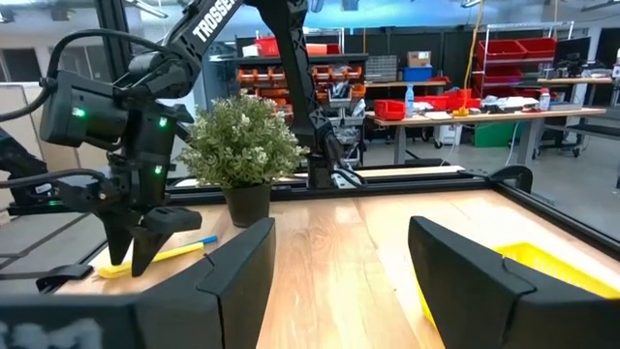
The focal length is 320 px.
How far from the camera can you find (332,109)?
2.235 meters

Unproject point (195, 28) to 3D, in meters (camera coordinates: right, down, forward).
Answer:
(-0.148, -0.187, 0.395)

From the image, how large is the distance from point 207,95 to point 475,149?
3.660 metres

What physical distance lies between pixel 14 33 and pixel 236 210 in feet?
17.567

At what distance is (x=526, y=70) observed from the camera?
386.2 cm

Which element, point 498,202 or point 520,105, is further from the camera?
point 520,105

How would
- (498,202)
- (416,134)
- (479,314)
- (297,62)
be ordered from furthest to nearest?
(416,134), (498,202), (297,62), (479,314)

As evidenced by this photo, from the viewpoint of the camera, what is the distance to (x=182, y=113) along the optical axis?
15.71 inches

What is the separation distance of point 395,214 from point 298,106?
0.269 metres

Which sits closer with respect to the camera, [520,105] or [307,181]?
[307,181]

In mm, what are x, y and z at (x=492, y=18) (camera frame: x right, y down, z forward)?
(2516, -2179, 4293)

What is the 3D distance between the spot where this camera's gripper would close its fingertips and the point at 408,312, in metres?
0.273

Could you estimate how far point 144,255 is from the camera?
37.8 cm

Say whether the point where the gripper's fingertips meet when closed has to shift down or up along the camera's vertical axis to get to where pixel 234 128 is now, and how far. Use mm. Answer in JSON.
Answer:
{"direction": "up", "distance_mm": 89}

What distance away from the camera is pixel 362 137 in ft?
8.198

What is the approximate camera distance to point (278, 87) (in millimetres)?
2326

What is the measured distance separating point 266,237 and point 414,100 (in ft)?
8.575

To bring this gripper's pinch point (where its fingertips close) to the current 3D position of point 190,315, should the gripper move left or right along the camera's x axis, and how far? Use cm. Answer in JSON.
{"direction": "left", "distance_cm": 2.9}

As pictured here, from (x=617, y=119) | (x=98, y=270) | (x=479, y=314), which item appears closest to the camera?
(x=479, y=314)

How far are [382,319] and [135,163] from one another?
32.2 cm

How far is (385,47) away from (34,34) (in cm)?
454.4

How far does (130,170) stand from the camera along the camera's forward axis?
1.160 ft

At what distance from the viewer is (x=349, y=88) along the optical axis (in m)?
2.196

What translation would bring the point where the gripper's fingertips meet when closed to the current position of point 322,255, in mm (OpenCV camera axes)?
(4, 95, 337)

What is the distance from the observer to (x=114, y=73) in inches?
21.94

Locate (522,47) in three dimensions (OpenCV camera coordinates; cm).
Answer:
(258.1, -156.2, 377.5)

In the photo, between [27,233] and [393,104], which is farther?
[27,233]
